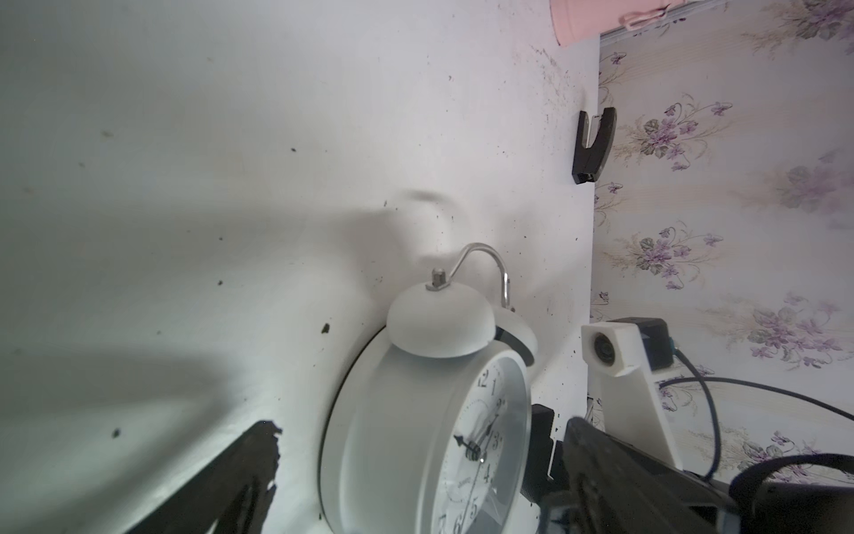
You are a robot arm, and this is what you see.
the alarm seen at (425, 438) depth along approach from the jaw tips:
9 mm
